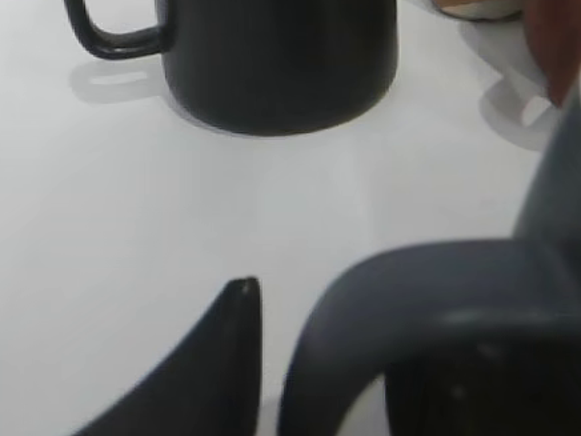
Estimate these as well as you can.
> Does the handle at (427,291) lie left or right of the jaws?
right
